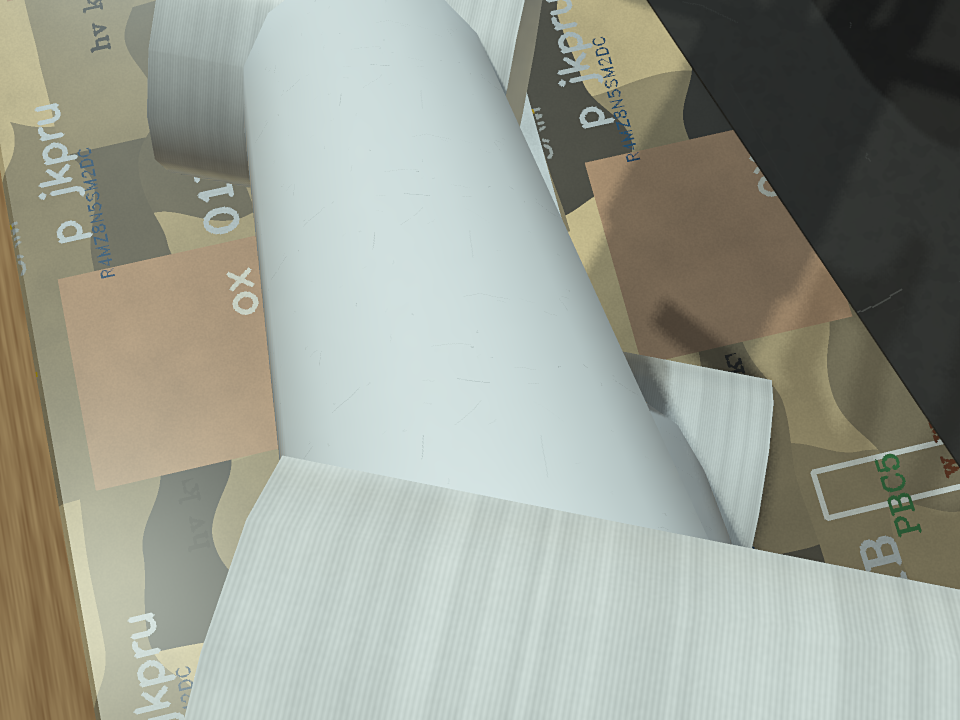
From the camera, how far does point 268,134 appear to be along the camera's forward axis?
1.121 feet

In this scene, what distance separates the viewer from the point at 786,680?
0.173 m

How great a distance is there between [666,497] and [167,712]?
0.414m

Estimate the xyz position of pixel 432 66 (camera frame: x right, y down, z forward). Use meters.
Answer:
(-0.009, -0.055, 0.337)

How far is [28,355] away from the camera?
1401 millimetres

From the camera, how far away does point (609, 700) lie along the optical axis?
0.170 meters

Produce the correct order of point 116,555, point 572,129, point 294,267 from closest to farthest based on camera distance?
1. point 294,267
2. point 116,555
3. point 572,129

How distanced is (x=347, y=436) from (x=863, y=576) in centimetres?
7.4

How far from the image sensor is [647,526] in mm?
209

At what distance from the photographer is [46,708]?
131.7 cm

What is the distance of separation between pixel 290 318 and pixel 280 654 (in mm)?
114

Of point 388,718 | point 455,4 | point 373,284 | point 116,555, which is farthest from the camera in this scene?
point 116,555

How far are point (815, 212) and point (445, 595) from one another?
0.503 metres

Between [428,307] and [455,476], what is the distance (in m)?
0.043

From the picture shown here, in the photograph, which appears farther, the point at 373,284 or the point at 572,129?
the point at 572,129

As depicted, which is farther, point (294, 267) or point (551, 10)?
point (551, 10)

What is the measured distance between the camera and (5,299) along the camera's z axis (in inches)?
55.70

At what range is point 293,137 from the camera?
325mm

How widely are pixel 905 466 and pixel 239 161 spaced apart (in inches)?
12.27

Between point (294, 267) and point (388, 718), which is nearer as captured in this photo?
point (388, 718)

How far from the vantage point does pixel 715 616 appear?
178 mm

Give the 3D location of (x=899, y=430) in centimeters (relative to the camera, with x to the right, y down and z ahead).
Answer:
(14.7, 2.5, 63.4)

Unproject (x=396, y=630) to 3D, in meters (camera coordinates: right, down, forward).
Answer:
(-0.008, 0.026, 0.173)
